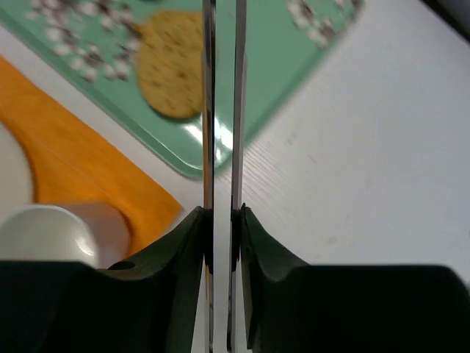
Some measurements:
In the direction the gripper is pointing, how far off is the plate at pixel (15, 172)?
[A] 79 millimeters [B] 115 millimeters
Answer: B
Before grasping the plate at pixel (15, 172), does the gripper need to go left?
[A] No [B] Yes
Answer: B
